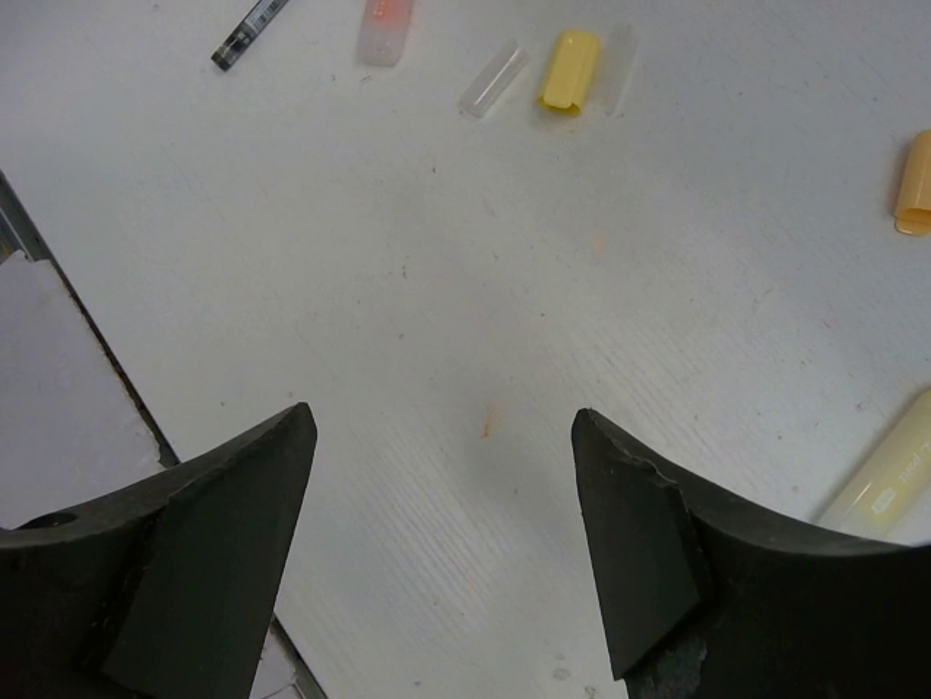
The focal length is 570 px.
Which is closer to the manipulator's fingertips, the yellow marker at (573, 61) or the black pen? Answer in a sentence.
Out of the yellow marker at (573, 61) and the black pen, the TCP is closer to the yellow marker.
